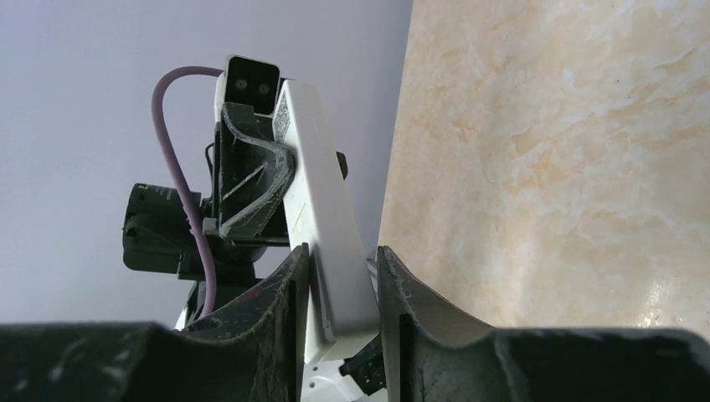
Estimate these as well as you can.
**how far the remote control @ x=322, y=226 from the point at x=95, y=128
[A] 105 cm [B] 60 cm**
B

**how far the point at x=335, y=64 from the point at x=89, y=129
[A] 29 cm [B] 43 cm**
B

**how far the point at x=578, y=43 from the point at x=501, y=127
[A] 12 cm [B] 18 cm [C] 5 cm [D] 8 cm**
A

